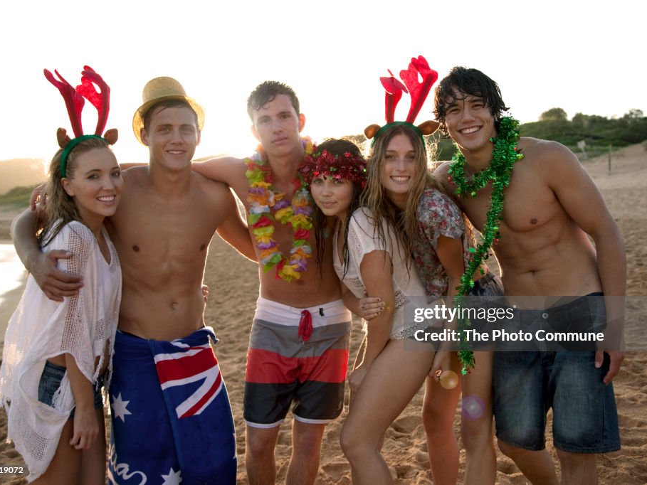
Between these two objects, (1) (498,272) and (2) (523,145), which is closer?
(2) (523,145)

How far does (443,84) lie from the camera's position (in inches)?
128

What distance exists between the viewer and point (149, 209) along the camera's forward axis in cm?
344

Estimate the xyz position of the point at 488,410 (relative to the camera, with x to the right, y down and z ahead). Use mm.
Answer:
(921, 938, 2971)

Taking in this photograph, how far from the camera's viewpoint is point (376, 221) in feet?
9.73

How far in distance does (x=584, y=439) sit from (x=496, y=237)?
45.3 inches

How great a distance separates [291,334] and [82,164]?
5.22 feet

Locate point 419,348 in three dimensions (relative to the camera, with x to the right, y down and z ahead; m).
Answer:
(0.52, 0.58, 2.91)

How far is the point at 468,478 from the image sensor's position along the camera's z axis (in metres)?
2.88

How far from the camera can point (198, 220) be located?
3.54 m

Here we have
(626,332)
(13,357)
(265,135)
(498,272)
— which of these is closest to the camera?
(13,357)

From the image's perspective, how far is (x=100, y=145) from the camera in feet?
9.99

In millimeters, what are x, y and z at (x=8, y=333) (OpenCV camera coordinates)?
(-1700, 494, 2926)

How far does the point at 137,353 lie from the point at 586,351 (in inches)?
101

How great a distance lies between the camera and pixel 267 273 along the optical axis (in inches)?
142

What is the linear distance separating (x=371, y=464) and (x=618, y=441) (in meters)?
1.27

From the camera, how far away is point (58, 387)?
2817 millimetres

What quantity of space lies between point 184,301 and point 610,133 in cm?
4579

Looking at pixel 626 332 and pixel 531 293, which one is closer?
pixel 531 293

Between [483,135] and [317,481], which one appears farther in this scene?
[317,481]

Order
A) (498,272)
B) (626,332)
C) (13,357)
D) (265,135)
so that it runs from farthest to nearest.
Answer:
(498,272), (626,332), (265,135), (13,357)

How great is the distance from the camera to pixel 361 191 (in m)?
3.25

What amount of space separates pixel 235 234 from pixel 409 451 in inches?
85.0
